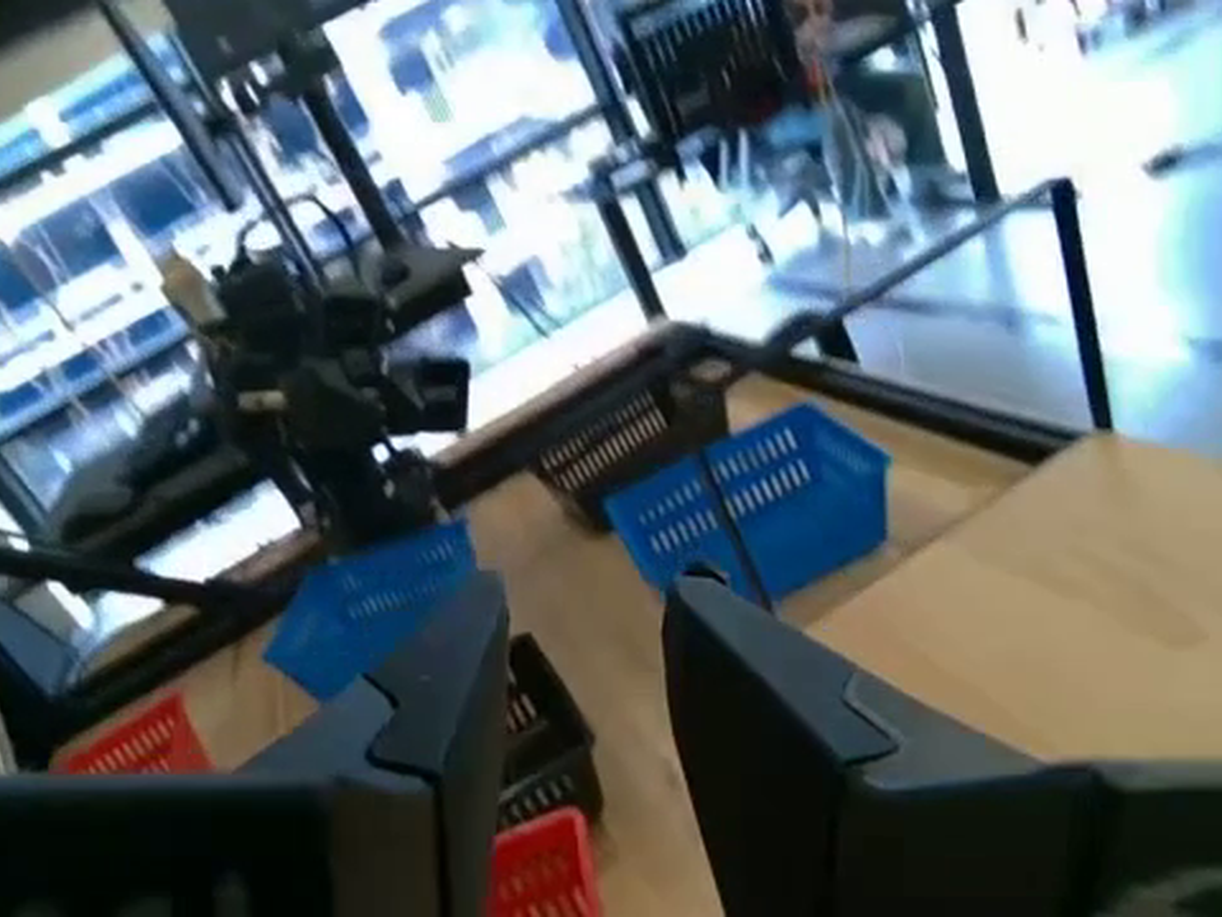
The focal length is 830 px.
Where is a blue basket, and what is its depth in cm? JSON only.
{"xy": [370, 594], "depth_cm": 67.4}
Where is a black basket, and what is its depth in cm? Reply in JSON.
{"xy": [658, 421], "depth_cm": 72.7}
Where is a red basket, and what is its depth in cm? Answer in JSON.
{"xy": [543, 880], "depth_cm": 34.7}
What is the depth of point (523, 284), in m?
3.58
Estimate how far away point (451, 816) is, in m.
0.06
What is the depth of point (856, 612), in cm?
38.2
